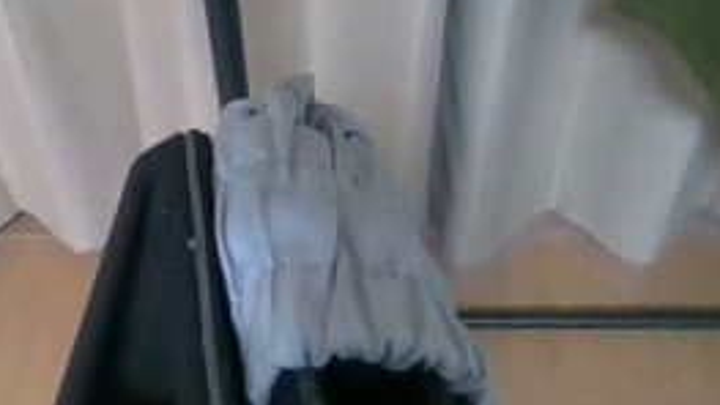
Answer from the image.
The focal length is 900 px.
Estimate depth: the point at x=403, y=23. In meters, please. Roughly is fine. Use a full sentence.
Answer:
The distance from the camera to the point at x=403, y=23 is 0.77 m.
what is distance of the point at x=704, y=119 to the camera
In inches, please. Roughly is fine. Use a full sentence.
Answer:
The point at x=704, y=119 appears at a camera distance of 35 in.
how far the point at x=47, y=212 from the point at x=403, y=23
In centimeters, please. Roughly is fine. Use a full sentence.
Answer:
A string stretched from the point at x=47, y=212 to the point at x=403, y=23 would measure 51 cm.
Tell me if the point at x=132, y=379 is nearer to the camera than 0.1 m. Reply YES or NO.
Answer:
YES
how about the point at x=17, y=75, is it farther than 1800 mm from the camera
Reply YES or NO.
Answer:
NO
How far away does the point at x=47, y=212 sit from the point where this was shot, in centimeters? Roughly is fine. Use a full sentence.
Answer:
In this image, the depth of the point at x=47, y=212 is roughly 104 cm.
